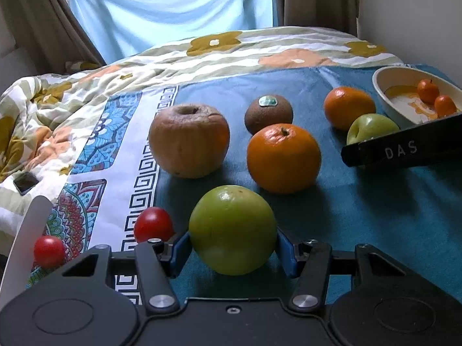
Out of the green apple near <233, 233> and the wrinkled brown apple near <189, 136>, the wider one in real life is the wrinkled brown apple.
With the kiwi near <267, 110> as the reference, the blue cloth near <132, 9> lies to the left in the picture.
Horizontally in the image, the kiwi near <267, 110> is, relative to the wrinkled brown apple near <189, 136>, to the right.
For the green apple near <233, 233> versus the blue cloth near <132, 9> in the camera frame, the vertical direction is down.
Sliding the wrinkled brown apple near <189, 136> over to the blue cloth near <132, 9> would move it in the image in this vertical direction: up.
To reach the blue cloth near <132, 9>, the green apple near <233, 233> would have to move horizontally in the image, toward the left.
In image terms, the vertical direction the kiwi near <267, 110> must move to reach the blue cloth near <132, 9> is up.
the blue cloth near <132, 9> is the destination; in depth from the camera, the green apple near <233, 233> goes farther
